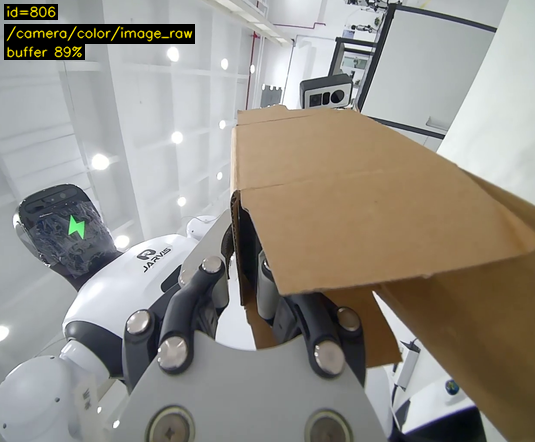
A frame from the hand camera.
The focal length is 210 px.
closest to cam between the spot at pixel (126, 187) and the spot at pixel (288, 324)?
The spot at pixel (288, 324).

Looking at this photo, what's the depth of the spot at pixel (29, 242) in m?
0.39 m.

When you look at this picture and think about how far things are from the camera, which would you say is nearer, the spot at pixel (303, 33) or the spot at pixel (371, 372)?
The spot at pixel (371, 372).

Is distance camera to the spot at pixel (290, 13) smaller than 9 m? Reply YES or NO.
YES.

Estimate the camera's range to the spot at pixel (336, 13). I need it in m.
5.13 m.

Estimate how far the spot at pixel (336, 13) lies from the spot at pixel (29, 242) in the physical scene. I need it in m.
7.71 m.

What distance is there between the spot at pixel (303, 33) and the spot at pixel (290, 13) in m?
0.68 m.

